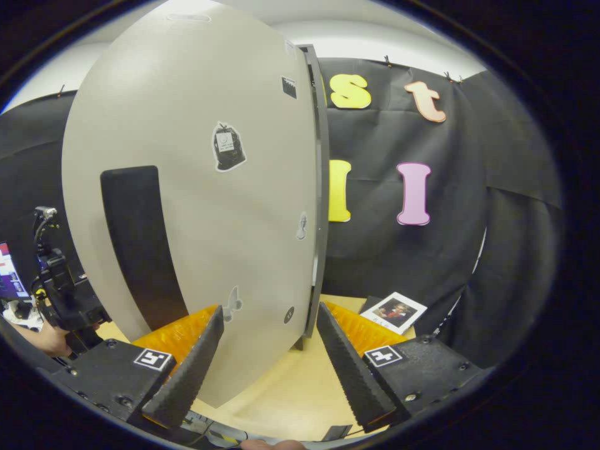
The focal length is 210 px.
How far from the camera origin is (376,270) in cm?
91.5

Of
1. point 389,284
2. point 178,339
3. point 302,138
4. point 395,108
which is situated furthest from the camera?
point 389,284

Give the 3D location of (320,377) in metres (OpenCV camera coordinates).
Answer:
(0.085, 0.483, 0.410)

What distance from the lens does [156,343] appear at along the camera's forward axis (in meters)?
0.07

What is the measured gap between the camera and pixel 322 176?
1.174ft

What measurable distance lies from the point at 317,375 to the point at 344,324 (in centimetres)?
51.3

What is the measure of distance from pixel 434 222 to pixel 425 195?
14.8 cm

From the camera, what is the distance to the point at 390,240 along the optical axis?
2.841 feet

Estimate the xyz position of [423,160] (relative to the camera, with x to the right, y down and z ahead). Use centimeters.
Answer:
(55.9, -31.9, 72.4)

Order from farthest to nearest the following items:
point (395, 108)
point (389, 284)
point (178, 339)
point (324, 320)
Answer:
1. point (389, 284)
2. point (395, 108)
3. point (324, 320)
4. point (178, 339)

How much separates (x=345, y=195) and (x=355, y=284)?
19.56 inches

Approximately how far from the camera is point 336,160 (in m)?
0.87

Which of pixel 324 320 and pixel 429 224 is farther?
pixel 429 224

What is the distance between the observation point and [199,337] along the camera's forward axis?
3.49 inches

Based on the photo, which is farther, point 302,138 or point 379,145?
point 379,145

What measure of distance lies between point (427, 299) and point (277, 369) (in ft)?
2.97

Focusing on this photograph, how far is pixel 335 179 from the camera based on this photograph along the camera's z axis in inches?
34.80

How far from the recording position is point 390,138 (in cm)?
75.1

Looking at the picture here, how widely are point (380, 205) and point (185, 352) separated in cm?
89.3

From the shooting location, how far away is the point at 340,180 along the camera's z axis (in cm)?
87.8

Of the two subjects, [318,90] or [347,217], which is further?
[347,217]

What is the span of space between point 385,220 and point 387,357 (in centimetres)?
86.1

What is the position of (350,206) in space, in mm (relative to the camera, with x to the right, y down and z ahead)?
(232, -94, 885)
